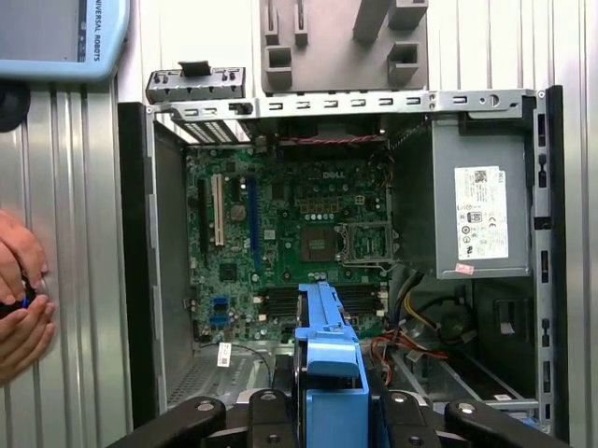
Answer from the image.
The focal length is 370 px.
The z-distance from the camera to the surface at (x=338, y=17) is 45.3 cm.
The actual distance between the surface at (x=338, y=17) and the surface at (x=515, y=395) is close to 45.4 cm.
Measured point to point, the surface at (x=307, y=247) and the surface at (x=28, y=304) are 35.1 cm apart.
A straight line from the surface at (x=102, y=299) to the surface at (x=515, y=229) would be 47.6 cm long.
